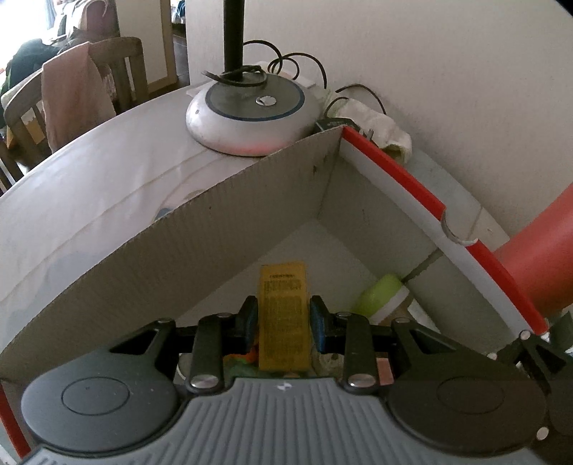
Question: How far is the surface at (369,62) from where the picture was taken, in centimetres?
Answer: 34.7

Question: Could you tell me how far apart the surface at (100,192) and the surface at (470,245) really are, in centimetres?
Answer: 33.0

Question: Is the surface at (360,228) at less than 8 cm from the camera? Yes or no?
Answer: No.

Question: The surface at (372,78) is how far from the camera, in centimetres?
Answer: 36.5

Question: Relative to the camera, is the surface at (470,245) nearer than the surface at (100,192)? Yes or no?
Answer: Yes.

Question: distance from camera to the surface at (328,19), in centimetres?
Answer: 33.6

